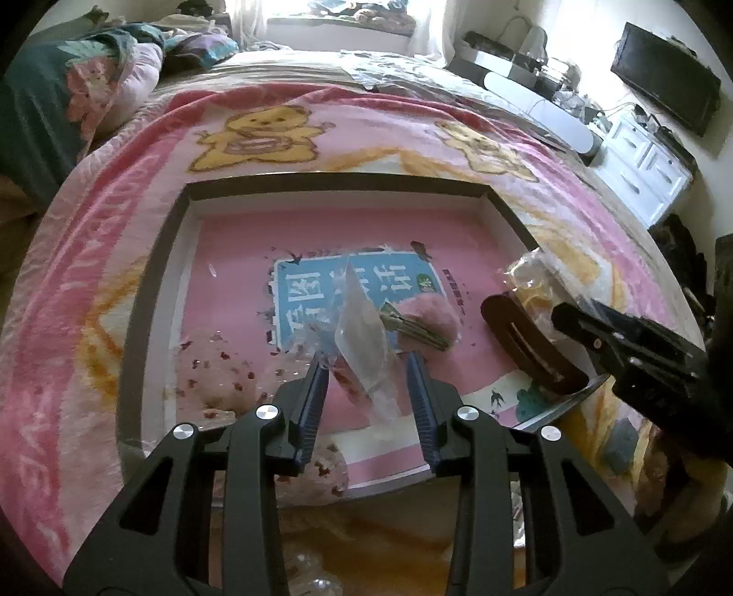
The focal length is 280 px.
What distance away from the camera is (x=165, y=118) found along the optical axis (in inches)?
12.07

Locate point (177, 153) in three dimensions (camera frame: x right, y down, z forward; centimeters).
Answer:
(-24.9, -18.3, 27.9)

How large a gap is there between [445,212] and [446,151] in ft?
0.595

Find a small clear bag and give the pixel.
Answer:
(362, 339)

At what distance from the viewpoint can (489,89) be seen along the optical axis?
166.6 centimetres

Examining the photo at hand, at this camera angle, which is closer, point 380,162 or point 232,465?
point 232,465

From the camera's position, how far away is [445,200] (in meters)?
0.269

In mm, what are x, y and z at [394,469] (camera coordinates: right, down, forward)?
(15, 95, 130)

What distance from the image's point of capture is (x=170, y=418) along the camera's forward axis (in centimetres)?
11.9

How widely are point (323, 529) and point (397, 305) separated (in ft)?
0.435

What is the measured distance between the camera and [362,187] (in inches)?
9.54

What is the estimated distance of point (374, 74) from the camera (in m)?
0.662

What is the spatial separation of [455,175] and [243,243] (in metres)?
0.280

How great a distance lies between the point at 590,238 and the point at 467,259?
0.286 metres

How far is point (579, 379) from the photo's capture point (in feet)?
0.498

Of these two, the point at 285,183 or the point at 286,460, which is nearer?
the point at 286,460

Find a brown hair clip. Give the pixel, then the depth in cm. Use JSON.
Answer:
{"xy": [527, 344], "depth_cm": 17.5}

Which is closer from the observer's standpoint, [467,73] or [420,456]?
[420,456]

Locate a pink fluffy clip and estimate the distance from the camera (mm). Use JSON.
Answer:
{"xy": [431, 317], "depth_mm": 157}

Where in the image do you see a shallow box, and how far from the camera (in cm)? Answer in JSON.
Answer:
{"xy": [330, 181], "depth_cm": 23.2}

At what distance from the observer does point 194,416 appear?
0.102 m
